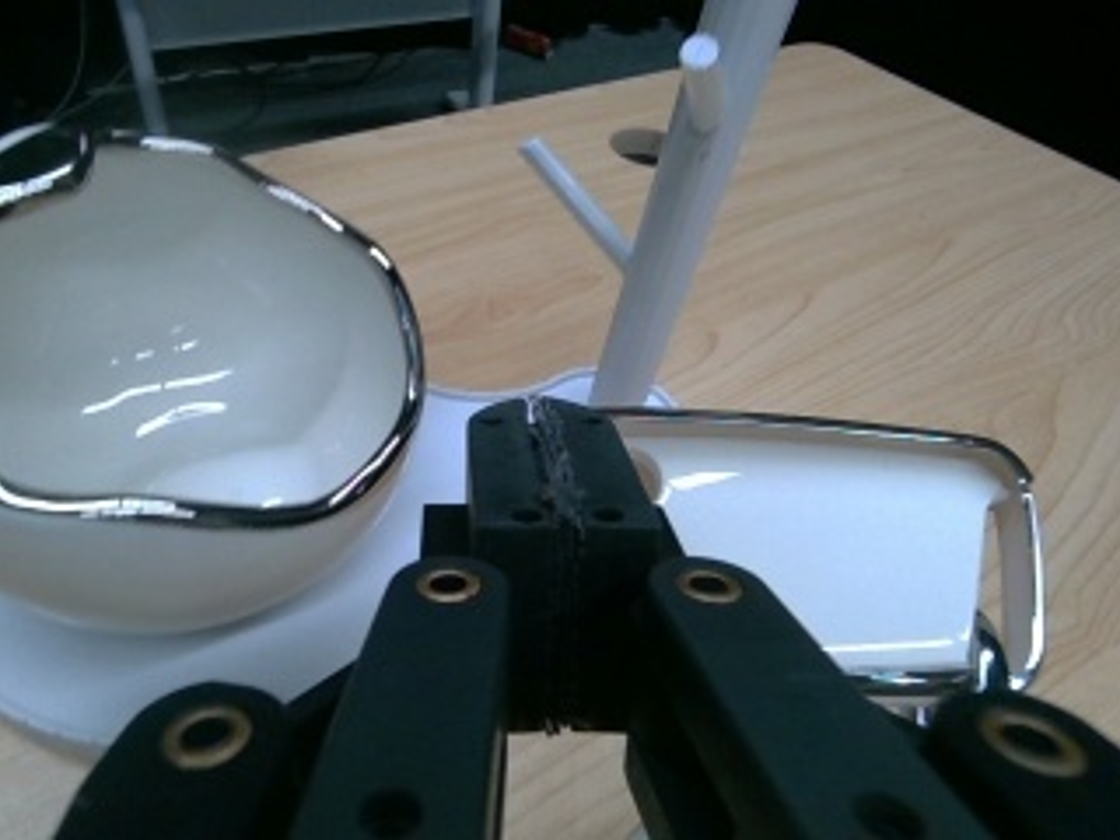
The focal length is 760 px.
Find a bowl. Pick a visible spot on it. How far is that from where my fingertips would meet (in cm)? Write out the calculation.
Where the fingertips would meet: pixel (523, 471), depth ≈ 11.4 cm
Bowl: pixel (141, 341), depth ≈ 23.9 cm
Ahead = object depth - fingertip depth = 23.9 - 11.4 = 12.5 cm
Right of the fingertips ≈ -11.0 cm
Down from the fingertips ≈ -3.3 cm
Distance = √(ahead² + right² + down²) = √(12.5² + (-11.0)² + (-3.3)²) = 17.0 cm
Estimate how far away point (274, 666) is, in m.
0.213
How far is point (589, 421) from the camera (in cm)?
10.7
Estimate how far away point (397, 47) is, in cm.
201.8
